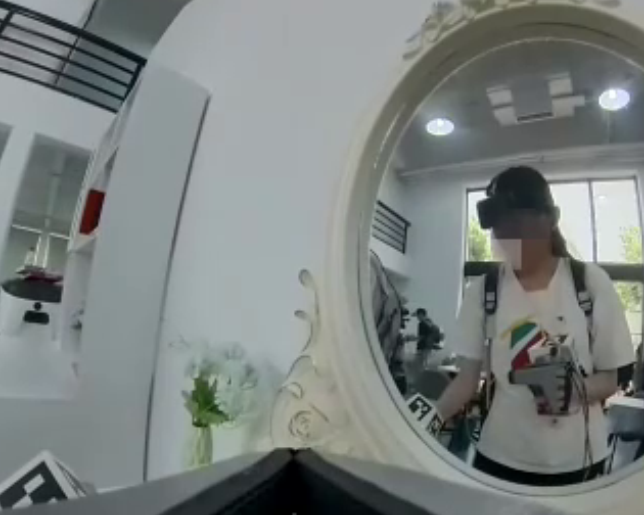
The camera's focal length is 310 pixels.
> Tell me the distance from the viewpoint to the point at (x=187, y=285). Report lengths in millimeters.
819 millimeters
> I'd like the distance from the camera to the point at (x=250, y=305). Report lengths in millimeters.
585 millimeters
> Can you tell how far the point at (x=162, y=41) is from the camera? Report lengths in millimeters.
2548 millimeters
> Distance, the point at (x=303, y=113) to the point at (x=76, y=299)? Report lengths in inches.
49.7 inches
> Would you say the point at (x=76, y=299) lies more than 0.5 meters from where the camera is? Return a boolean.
true
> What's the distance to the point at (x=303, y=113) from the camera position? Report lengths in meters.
0.620 meters
